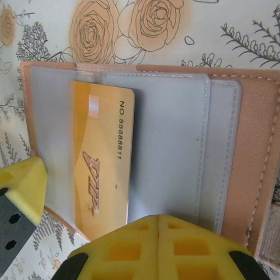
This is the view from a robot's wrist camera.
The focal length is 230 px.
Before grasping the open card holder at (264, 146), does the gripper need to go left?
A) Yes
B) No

B

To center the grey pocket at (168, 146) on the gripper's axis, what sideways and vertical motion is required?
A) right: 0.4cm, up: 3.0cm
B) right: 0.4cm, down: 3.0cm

A

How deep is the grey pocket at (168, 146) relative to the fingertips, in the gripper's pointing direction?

1.3cm

